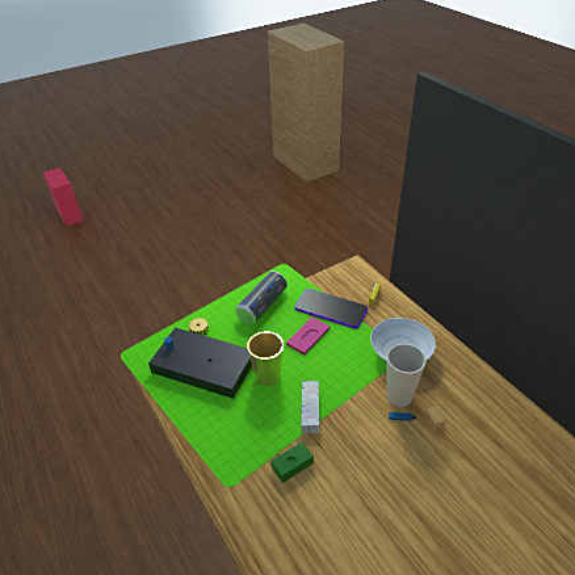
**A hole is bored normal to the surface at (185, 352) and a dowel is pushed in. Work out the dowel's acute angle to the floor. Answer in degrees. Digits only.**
90

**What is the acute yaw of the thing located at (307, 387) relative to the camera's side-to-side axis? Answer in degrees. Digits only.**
88

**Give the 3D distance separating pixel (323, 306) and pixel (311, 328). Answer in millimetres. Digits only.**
73

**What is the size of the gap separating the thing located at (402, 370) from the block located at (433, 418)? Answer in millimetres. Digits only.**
31

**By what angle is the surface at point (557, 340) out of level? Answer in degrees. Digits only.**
90

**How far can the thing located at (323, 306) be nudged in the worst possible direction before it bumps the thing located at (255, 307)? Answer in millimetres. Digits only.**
37

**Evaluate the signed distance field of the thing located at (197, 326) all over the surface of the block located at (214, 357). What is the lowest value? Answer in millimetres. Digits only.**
11

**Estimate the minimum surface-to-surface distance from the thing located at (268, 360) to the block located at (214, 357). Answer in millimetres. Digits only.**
13

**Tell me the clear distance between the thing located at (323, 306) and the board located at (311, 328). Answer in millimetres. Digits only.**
10

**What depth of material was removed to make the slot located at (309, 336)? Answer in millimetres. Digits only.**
4

